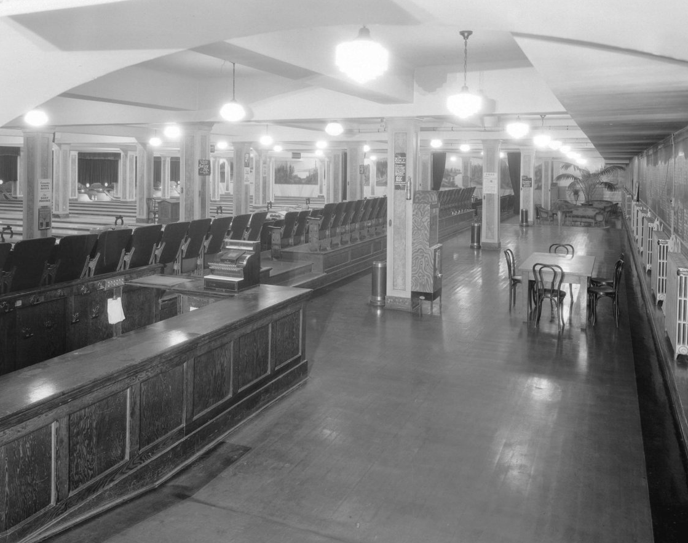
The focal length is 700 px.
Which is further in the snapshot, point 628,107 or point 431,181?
point 431,181

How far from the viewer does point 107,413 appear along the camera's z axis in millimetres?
3699

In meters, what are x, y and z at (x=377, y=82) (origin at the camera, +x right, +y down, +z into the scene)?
(0.38, -2.13, 7.90)

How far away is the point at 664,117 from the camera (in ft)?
19.5

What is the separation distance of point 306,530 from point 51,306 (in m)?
3.18

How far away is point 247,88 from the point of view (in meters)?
10.0

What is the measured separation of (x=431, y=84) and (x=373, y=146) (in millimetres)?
13061

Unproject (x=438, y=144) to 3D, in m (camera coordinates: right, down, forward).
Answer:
(2.50, -3.34, 18.56)

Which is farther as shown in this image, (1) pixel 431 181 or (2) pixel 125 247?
(1) pixel 431 181

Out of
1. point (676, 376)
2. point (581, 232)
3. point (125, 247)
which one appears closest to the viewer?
point (676, 376)

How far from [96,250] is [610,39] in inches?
234

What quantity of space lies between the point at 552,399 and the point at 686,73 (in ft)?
9.99

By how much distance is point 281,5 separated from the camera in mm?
3175

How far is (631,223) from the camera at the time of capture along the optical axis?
17.1 metres

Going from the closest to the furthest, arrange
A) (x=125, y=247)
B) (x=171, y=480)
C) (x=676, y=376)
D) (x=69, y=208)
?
(x=171, y=480) < (x=676, y=376) < (x=125, y=247) < (x=69, y=208)

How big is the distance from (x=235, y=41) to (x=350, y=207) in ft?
25.4

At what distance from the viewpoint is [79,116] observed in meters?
11.5

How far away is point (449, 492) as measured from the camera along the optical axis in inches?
160

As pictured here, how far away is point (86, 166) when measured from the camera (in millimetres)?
34338

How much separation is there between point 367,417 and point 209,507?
1761mm

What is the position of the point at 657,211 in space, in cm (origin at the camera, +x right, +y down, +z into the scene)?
(441, -84, 990)

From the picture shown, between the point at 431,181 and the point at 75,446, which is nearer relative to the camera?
the point at 75,446

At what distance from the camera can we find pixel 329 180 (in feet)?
105
